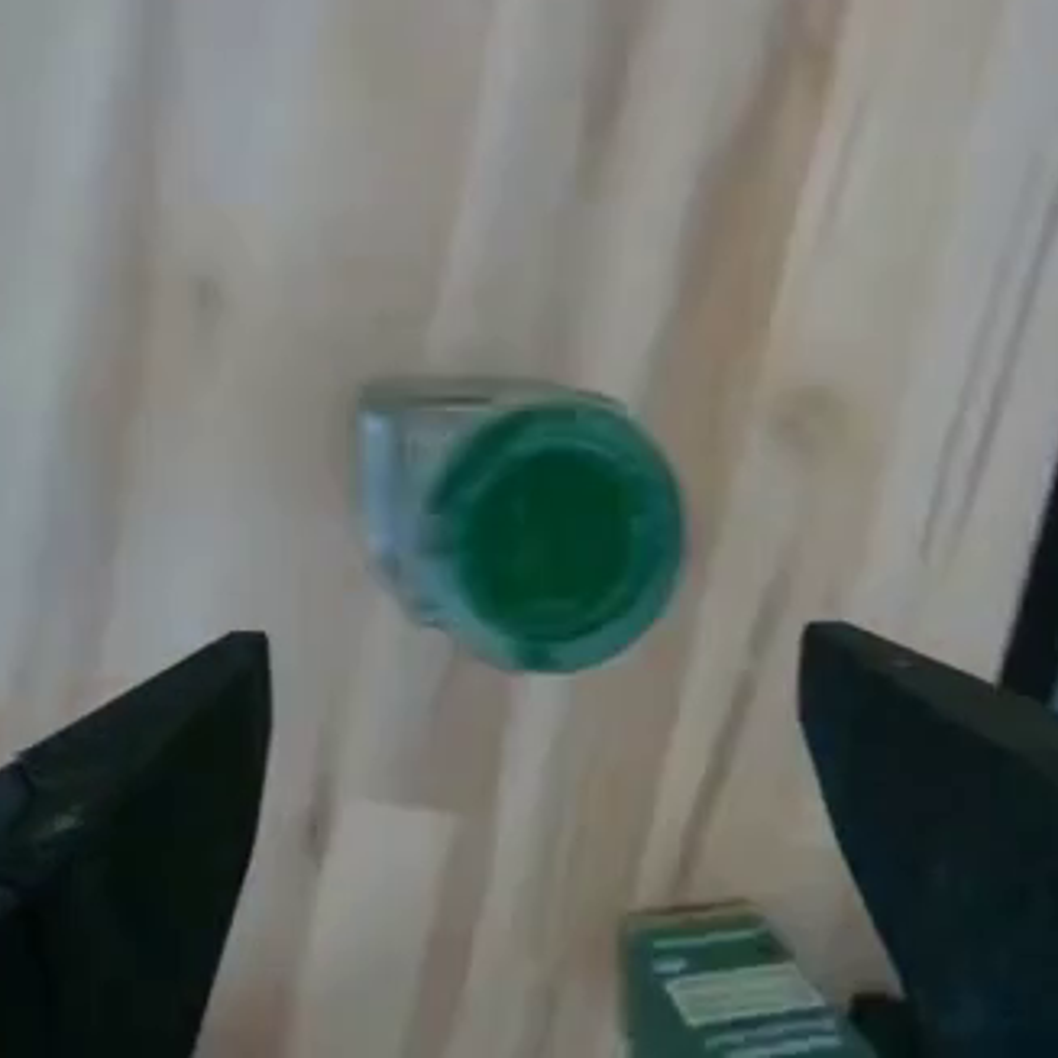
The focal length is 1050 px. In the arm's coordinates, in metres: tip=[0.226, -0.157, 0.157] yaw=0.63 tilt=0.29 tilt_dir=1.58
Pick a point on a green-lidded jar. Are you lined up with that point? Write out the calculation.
Green-lidded jar: pixel (525, 522)
Spot straight below the gripper: (434, 564)
Offset right in the picture ≈ 0.015 m
Offset up in the picture ≈ 0.007 m
Picture right, in the arm's axes = (cos(yaw), sin(yaw)) = (cos(0.63), sin(0.63)) = (0.808, 0.589)
Picture up, in the arm's axes = (-sin(yaw), cos(yaw)) = (-0.589, 0.808)
Move = offset right · picture right + offset up · picture up = 0.015 · (0.808, 0.589) + 0.007 · (-0.589, 0.808) = (0.008, 0.014) m
Goal = tip + move = (0.226, -0.157) + (0.008, 0.014) = (0.234, -0.143) m
Length of the move = √(0.008² + 0.014²) = 0.016 m
Lined up (within 0.02 m)? 0.016 < 0.02, so yes
